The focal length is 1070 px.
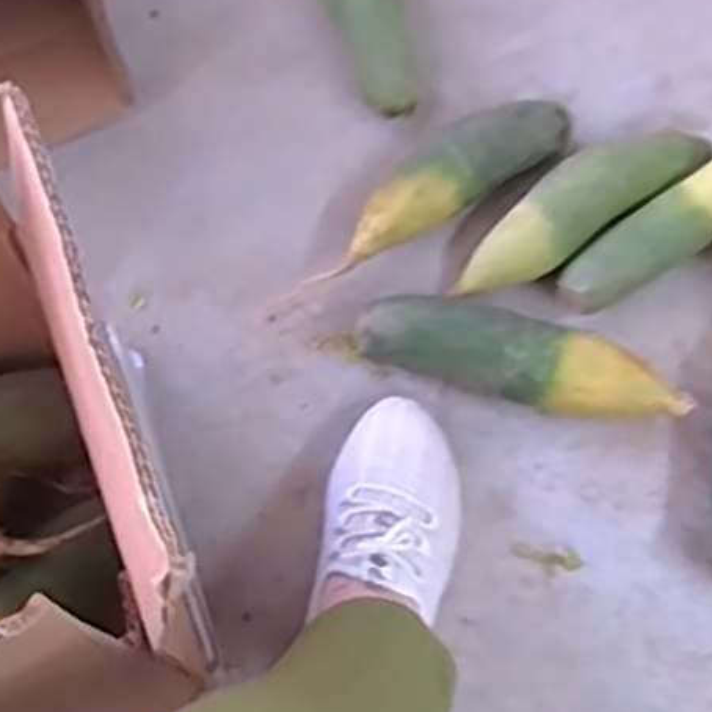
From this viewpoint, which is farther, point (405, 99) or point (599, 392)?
point (405, 99)

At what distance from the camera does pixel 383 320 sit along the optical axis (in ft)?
2.458

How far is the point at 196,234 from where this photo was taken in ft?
2.722

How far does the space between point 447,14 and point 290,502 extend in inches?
17.17

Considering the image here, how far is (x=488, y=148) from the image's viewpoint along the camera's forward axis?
77.8 centimetres

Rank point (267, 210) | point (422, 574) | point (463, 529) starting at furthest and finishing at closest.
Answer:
point (267, 210) → point (463, 529) → point (422, 574)

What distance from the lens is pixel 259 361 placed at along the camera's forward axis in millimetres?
792

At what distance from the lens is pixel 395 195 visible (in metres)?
0.777

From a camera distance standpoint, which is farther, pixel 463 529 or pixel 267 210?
pixel 267 210

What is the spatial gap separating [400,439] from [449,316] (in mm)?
94

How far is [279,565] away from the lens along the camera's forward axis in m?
0.747

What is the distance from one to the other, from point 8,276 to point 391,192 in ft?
1.152

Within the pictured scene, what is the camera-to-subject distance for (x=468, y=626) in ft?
2.364

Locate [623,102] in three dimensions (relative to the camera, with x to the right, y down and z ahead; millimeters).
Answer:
(214, -203, 869)

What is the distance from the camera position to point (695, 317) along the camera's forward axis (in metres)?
0.801

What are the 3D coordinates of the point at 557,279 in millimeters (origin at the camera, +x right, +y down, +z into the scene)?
(148, -56, 792)

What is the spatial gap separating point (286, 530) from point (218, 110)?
0.345 metres

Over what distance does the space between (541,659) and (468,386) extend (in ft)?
0.635

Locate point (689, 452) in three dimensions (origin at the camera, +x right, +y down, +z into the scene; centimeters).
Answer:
(23.7, 6.9, 76.1)

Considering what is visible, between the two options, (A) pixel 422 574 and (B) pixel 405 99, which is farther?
(B) pixel 405 99

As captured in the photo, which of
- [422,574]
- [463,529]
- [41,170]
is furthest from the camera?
[463,529]

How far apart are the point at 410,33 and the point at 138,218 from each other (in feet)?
0.841

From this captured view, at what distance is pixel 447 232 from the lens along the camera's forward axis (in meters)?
0.821
